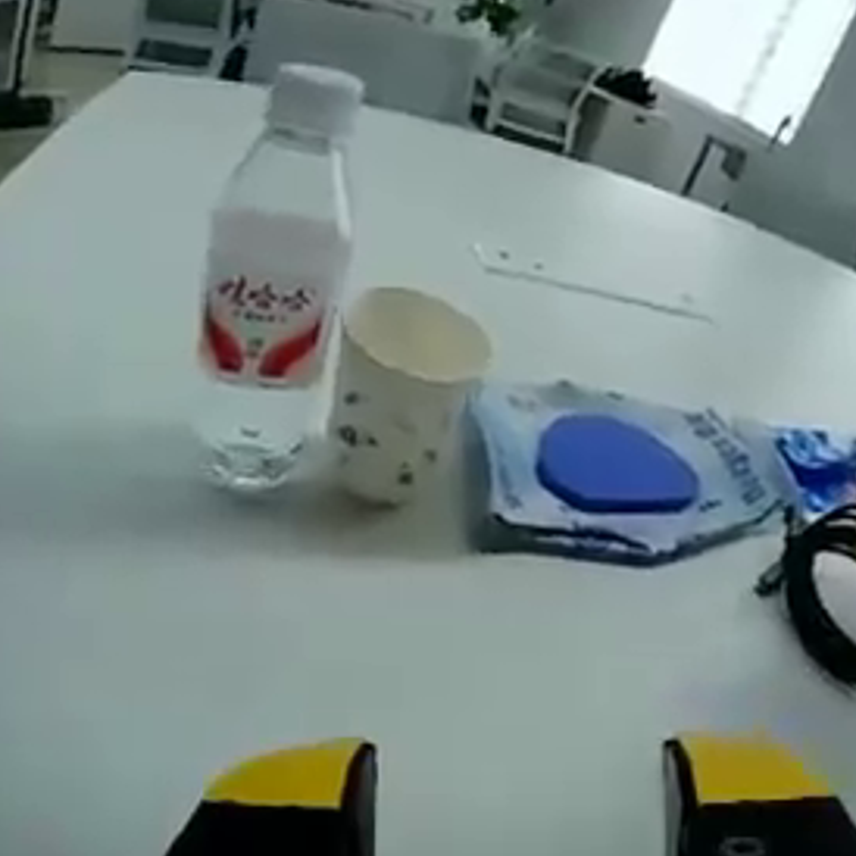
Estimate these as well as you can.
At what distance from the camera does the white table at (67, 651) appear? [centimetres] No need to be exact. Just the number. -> 18
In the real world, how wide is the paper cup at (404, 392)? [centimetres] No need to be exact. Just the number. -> 5
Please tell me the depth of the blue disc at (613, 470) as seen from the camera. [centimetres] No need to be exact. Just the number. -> 37
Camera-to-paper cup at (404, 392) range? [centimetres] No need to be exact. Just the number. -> 25
